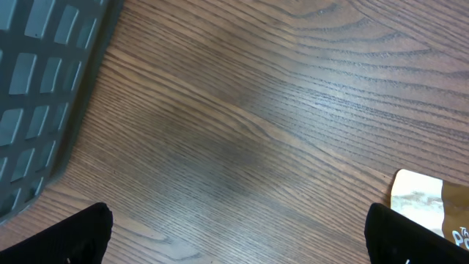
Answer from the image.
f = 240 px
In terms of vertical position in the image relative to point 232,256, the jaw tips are further up.
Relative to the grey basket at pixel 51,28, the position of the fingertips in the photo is lower.
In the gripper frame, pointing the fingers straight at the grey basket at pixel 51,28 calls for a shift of 0.12 metres left and 0.07 metres up.
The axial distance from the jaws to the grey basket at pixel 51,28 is 0.09 metres.
